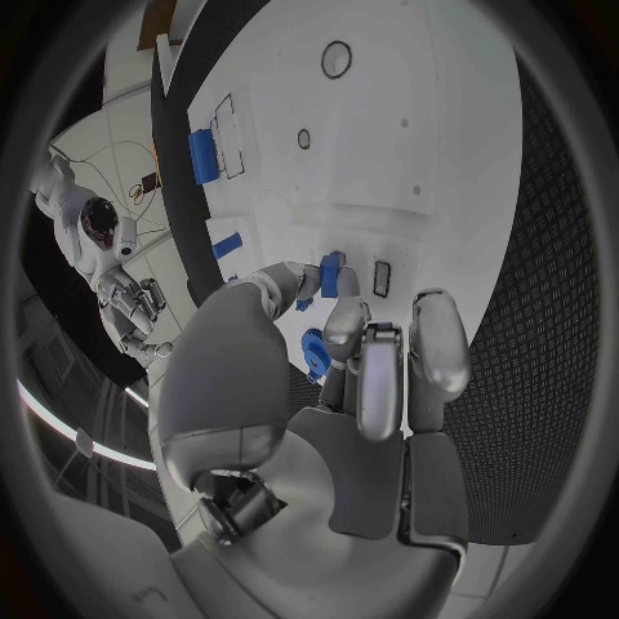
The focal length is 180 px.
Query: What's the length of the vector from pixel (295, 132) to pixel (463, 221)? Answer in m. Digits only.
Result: 0.123
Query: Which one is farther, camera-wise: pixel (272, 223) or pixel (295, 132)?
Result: pixel (272, 223)
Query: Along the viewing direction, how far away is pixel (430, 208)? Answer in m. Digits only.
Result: 0.079
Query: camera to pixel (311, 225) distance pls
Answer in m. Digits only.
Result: 0.143
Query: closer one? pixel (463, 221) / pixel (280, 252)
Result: pixel (463, 221)
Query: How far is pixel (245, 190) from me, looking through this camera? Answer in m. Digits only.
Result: 0.180
